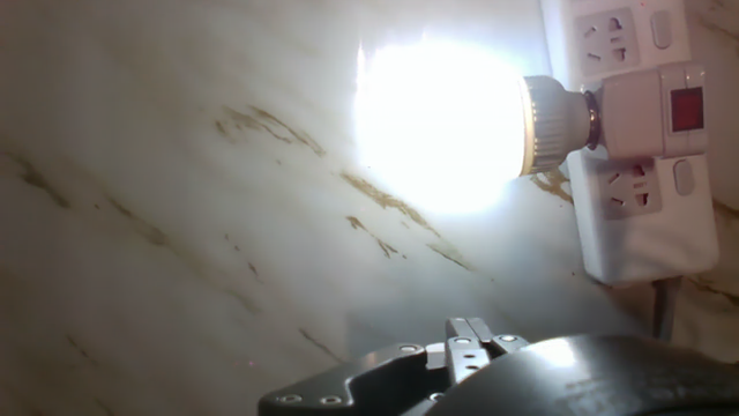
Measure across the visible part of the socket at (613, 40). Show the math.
Real size ~ 3.2 cm
Edge pixels: (580, 47), (637, 35)
Apparent size = sqrt((637 - 580)**2 + (47 - 35)**2) = 58 px
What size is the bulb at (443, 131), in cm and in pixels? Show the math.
Real size ~ 10.7 cm
Edge pixels: (443, 43), (443, 212)
Apparent size = 212 - 43 = 169 px
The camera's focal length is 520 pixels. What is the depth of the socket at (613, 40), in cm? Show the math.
Distance = focal length * real size / apparent size = 520 * 3.2 / 58 = 28.7 cm
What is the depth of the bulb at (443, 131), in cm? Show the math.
Distance = focal length * real size / apparent size = 520 * 10.7 / 169 = 32.9 cm
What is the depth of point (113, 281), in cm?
35.8
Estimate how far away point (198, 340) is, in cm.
35.9
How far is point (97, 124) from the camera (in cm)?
34.8
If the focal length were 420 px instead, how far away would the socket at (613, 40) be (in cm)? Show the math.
Distance = focal length * real size / apparent size = 420 * 3.2 / 58 = 23.2 cm
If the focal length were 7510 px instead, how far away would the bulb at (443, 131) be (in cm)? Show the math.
Distance = focal length * real size / apparent size = 7510 * 10.7 / 169 = 475.5 cm
